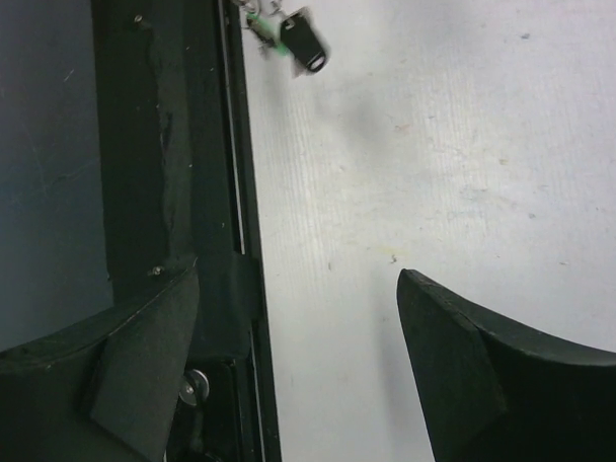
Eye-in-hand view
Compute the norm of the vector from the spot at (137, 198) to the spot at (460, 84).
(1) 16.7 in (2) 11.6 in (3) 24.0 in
2
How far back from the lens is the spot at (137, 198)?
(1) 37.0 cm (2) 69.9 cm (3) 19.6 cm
1
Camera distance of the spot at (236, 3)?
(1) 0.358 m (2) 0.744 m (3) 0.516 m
1
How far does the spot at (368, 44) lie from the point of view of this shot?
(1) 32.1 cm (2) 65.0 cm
1
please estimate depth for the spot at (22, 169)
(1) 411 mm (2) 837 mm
1
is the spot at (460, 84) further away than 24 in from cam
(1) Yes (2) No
2
